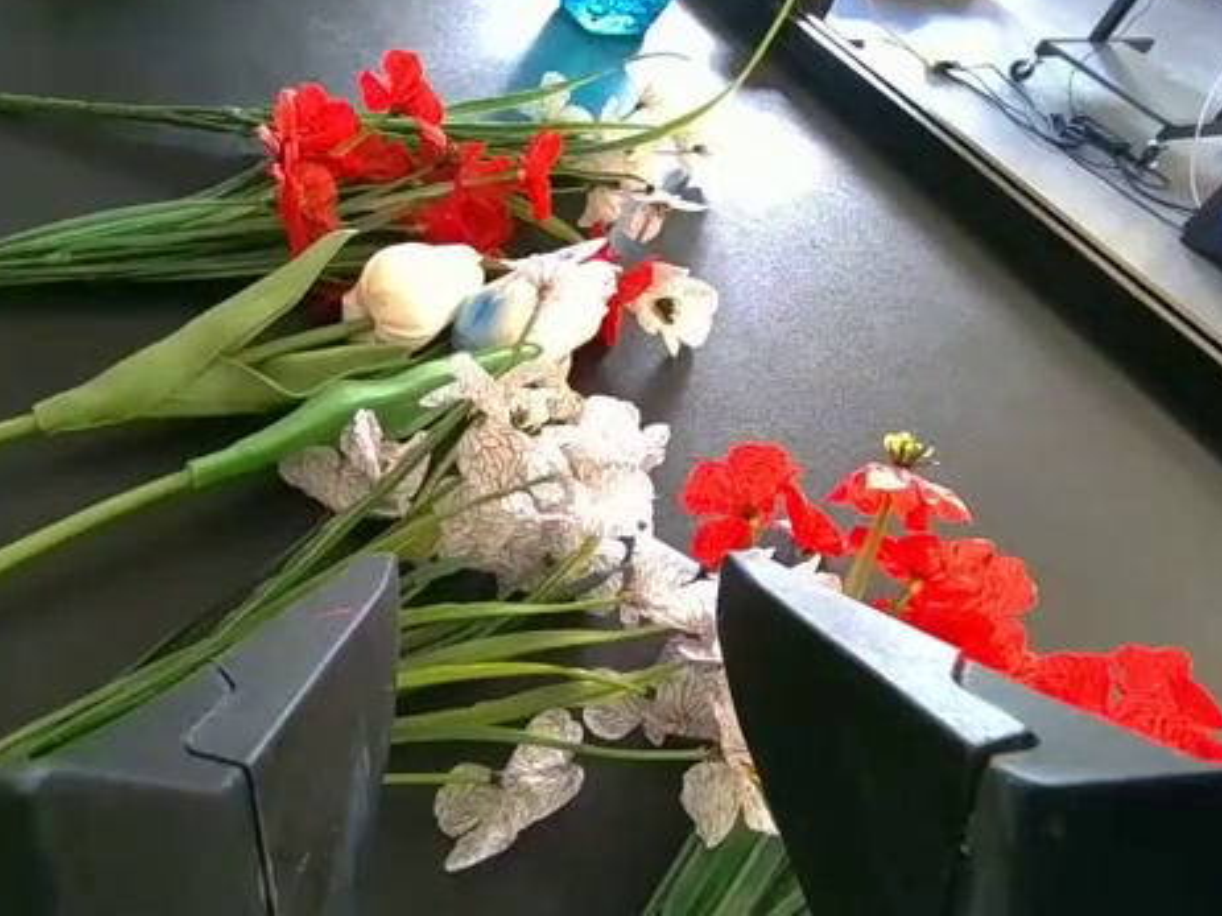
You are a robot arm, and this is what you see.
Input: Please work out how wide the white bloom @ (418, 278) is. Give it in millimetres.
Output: 29 millimetres
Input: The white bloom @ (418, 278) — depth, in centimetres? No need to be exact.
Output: 26 centimetres
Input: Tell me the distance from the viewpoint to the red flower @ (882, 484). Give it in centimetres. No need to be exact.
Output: 20 centimetres
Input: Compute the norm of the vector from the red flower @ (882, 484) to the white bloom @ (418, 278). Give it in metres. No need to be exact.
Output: 0.14 metres
